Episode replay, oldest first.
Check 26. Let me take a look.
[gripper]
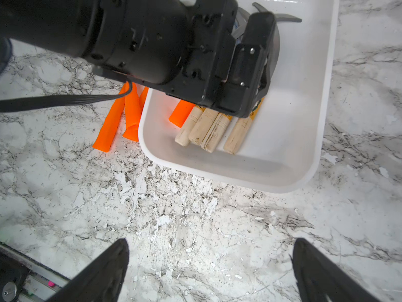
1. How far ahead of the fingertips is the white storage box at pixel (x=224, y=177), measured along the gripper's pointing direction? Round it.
5 inches.
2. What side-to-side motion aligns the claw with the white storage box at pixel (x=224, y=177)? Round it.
1 inch to the right.
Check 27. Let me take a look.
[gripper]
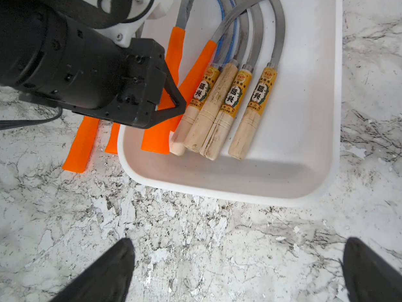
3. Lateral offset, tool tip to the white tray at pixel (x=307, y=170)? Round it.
4 inches to the right.
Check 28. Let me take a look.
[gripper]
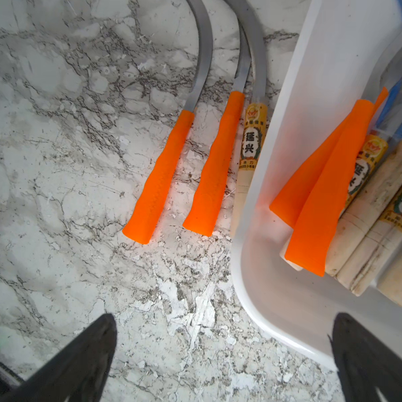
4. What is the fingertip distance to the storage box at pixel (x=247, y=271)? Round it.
3 inches.
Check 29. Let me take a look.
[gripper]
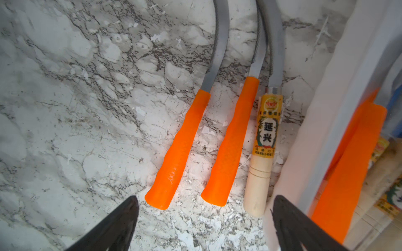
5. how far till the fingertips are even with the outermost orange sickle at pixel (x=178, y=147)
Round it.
3 inches.
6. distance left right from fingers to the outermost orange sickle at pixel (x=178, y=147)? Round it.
1 inch to the left.
